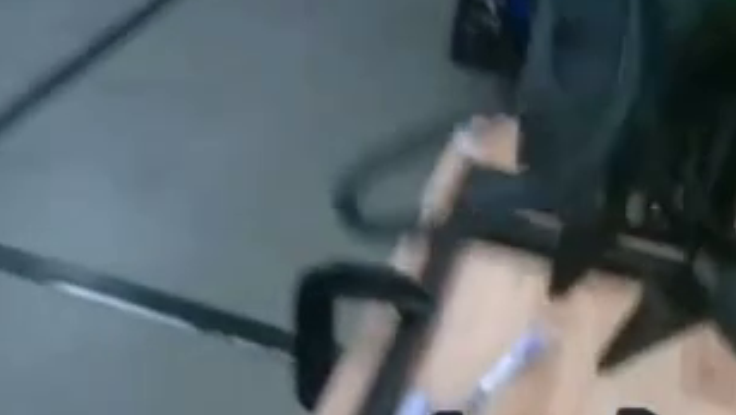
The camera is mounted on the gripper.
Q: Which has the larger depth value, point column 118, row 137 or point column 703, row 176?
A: point column 118, row 137
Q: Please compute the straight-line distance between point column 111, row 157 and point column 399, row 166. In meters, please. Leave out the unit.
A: 0.76
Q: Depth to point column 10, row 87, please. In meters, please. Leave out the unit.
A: 2.42
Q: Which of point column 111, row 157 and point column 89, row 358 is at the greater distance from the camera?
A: point column 111, row 157
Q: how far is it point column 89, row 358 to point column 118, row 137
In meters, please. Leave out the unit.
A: 0.80
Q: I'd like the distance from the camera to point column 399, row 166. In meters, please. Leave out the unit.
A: 2.19
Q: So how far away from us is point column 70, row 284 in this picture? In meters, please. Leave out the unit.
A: 1.80
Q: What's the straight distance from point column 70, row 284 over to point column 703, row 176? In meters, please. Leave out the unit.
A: 1.72
